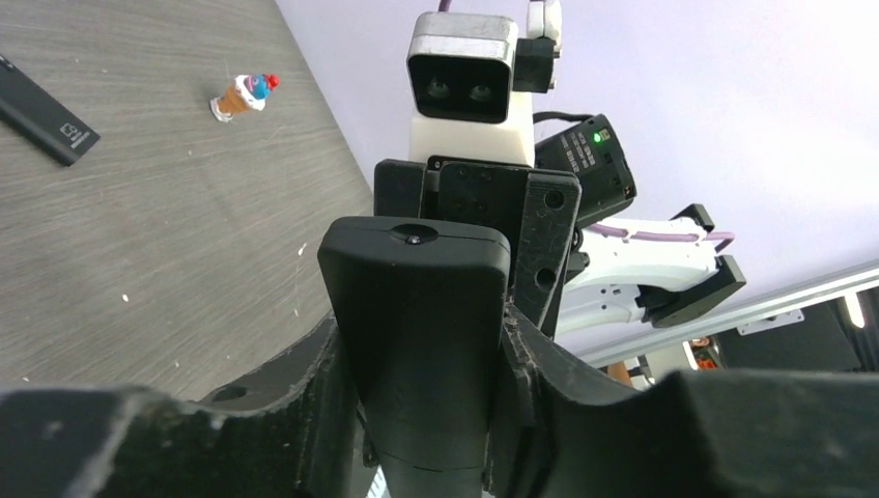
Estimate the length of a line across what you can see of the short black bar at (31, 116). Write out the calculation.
True size ~ 3.5 cm
Endpoints: (19, 132), (50, 95)
Size in pixels = sqrt((50 - 19)**2 + (132 - 95)**2) = 48 px
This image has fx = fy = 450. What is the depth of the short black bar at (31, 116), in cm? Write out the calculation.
Distance = focal length * true size / size in pixels = 450 * 3.5 / 48 = 32.8 cm
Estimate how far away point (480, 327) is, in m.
0.096
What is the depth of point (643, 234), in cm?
40.4
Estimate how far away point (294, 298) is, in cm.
50.2
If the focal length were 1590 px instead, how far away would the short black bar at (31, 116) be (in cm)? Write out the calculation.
Distance = focal length * true size / size in pixels = 1590 * 3.5 / 48 = 115.9 cm
